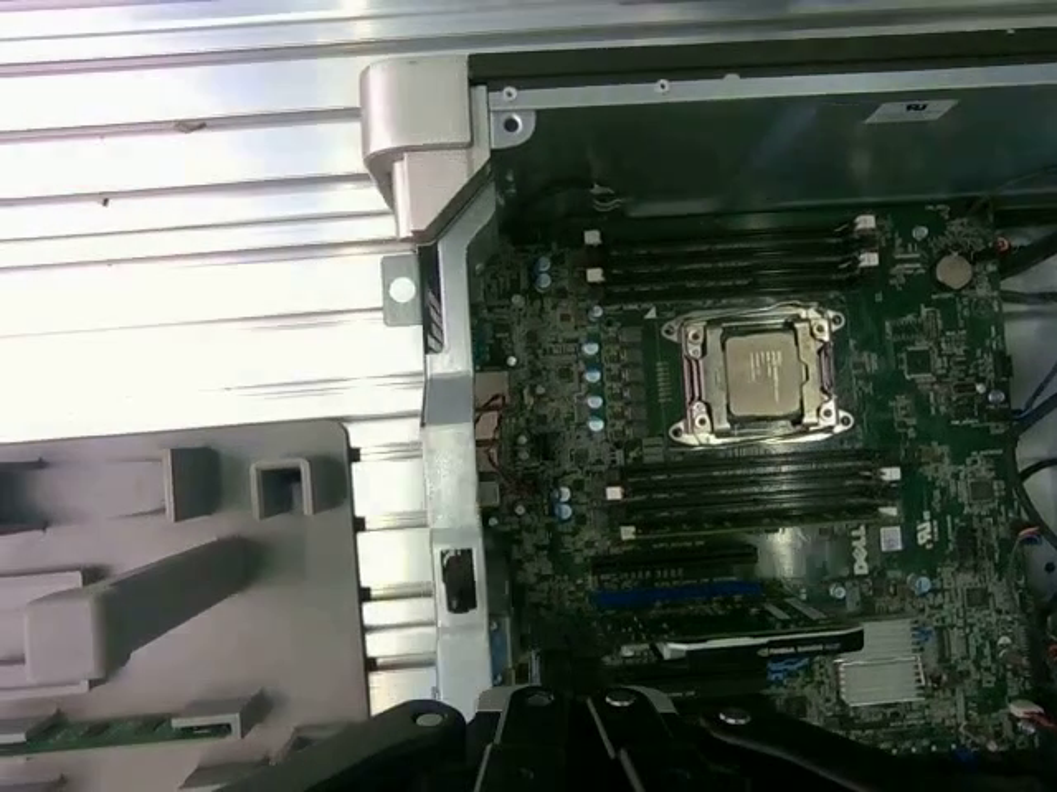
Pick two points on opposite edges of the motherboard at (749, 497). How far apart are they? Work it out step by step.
Real size ≈ 26.2 cm
Endpoints: (738, 217), (758, 696)
Size in the image = √((758 − 738)² + (696 − 217)²) = 479 px
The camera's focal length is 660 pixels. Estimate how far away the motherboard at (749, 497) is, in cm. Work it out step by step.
Depth = focal length × real size ÷ size in the image = 660 × 26.2 ÷ 479 = 36.1 cm
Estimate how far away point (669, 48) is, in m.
0.211
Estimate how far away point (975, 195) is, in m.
0.362
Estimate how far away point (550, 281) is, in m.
0.360
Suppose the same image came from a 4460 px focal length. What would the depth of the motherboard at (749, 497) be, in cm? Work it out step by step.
Depth = focal length × real size ÷ size in the image = 4460 × 26.2 ÷ 479 = 243.9 cm
